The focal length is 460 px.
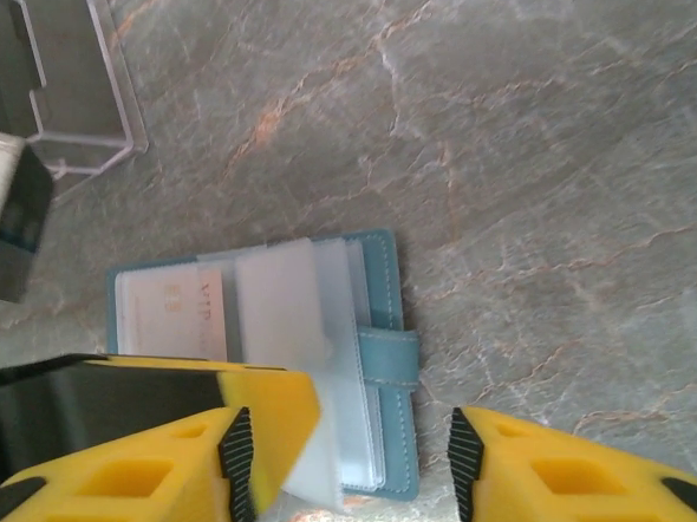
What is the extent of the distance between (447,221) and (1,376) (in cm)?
14.9

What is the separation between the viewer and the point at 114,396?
0.333ft

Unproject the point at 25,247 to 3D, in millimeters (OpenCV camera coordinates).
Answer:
(-100, -4, 141)

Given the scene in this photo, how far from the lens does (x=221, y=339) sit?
0.201m

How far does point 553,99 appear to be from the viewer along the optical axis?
6.69 inches

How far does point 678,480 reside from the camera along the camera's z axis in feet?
0.207

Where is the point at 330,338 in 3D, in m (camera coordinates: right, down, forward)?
(-0.007, 0.030, 0.178)

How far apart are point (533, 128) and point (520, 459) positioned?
0.138 meters

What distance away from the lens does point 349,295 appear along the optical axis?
0.175 meters

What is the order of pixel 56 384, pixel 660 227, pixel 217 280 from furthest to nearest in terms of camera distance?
1. pixel 217 280
2. pixel 660 227
3. pixel 56 384

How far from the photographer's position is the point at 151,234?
0.235m

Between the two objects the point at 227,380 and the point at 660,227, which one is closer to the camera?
the point at 227,380

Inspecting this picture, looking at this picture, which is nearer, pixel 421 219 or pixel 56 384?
pixel 56 384

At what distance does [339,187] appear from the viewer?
0.199 metres

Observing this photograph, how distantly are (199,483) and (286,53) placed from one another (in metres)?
0.192

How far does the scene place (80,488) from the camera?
6.3 centimetres

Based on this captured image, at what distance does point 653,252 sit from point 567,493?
11.8 cm

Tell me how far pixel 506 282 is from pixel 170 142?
175 millimetres

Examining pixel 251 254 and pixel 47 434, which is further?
pixel 251 254

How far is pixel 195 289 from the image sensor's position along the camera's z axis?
0.206m

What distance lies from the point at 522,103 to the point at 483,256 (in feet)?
0.197

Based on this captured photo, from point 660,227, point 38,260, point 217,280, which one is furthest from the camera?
point 38,260

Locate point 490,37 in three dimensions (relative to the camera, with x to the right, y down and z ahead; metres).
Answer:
(0.056, -0.088, 0.179)
